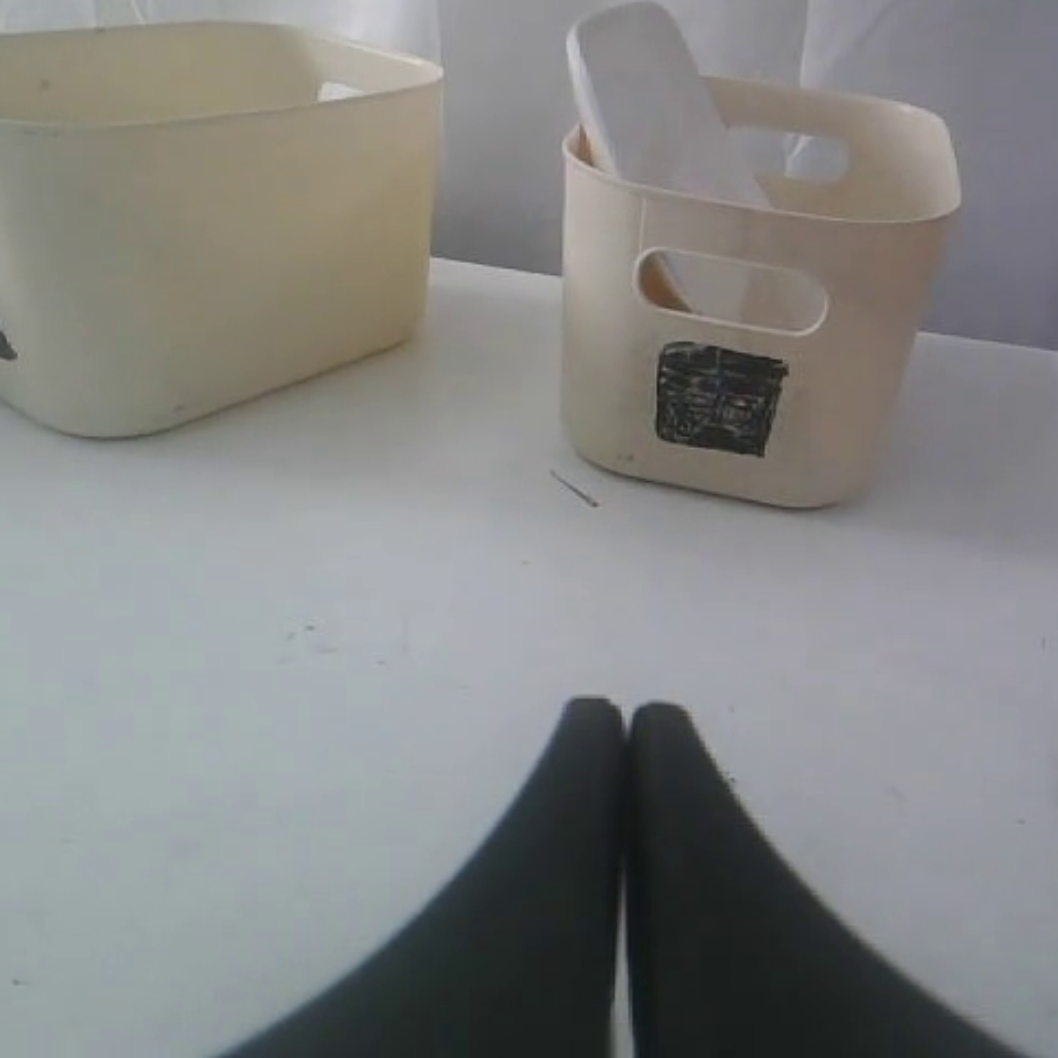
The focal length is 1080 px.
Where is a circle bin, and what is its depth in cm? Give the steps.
Location: (763, 406)
Endpoints: (563, 265), (919, 314)
Apparent span = sqrt((919 - 563)^2 + (314 - 265)^2) = 359 px
Real span ≈ 16.1 cm
Depth = focal length * real span / apparent span = 1080 * 16.1 / 359 = 48.4 cm
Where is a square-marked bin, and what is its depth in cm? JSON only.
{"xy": [179, 214], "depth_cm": 47.6}
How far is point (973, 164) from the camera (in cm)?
75.4
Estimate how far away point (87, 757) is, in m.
0.361
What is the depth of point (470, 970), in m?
0.068
